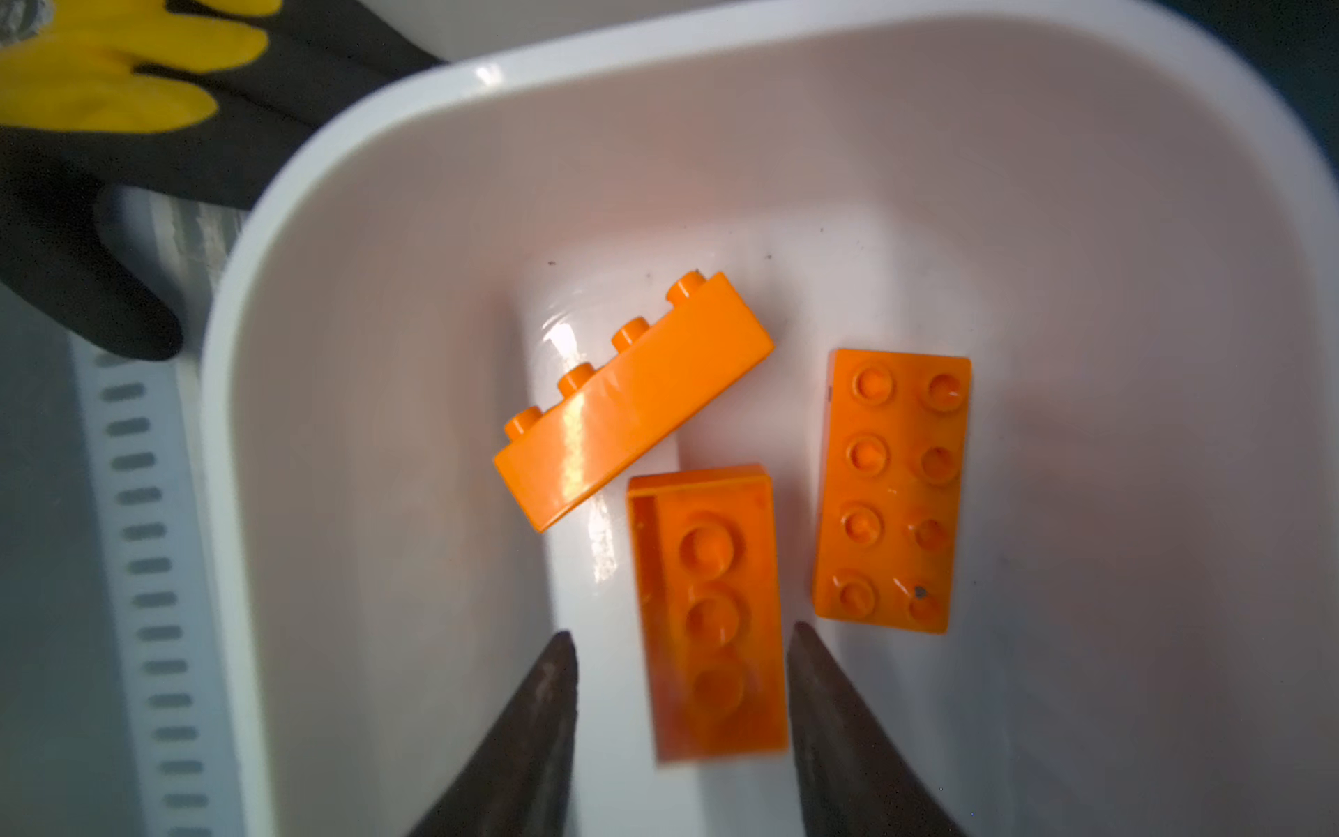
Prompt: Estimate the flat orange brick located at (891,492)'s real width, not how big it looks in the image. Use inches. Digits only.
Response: 1.3

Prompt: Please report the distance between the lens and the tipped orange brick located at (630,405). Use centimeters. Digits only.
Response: 9.9

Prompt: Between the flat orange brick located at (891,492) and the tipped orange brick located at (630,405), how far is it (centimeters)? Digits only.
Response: 6.7

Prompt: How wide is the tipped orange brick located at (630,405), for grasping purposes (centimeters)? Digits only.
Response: 1.9

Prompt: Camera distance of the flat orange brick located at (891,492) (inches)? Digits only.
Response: 4.5

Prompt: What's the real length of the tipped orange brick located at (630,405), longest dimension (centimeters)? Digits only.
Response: 6.3

